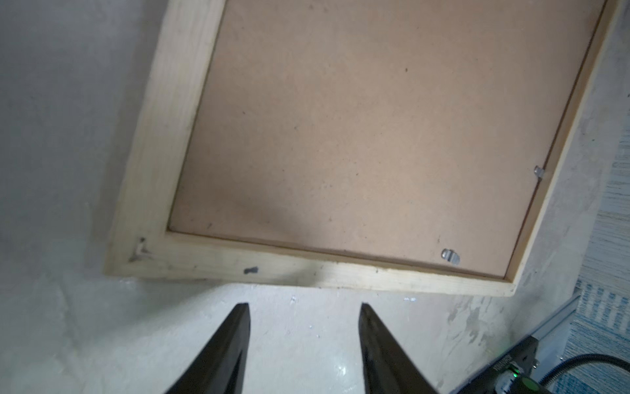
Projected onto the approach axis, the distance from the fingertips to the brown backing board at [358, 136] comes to 0.057 m.
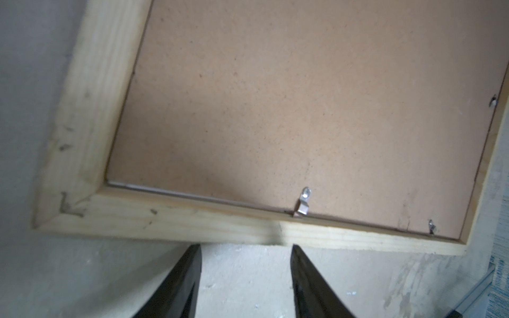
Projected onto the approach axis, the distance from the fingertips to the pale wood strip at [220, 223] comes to 0.007 m.
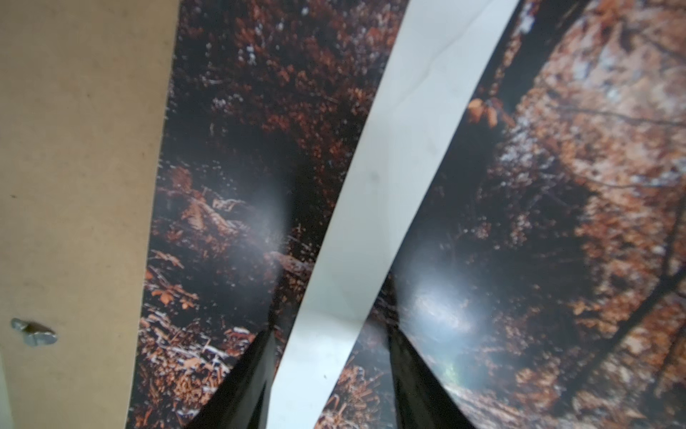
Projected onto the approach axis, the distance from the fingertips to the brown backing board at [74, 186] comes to 0.018 m.
